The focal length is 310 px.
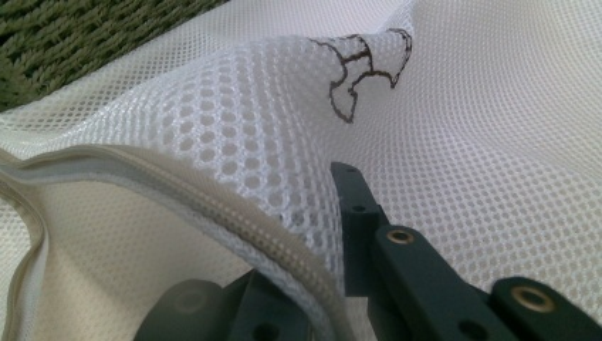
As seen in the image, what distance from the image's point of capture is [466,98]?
19.3cm

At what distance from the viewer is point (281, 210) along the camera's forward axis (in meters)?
0.07

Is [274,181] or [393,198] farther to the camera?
[393,198]

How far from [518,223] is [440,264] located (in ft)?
0.30

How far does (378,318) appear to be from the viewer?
2.88 inches

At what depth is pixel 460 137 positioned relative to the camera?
0.17 m

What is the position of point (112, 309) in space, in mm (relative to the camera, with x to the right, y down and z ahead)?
(-70, 52, 114)

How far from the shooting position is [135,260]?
12.1 centimetres

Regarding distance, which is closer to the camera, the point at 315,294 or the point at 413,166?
the point at 315,294

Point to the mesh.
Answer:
(484, 142)

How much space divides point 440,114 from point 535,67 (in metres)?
0.09

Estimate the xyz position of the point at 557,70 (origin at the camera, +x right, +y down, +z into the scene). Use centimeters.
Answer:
(17.2, -6.7, 20.5)

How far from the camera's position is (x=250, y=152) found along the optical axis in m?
0.07

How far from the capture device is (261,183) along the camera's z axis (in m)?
0.07

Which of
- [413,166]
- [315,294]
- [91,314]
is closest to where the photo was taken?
[315,294]

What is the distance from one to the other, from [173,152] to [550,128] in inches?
8.29

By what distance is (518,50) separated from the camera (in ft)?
0.70

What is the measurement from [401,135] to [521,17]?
0.432ft
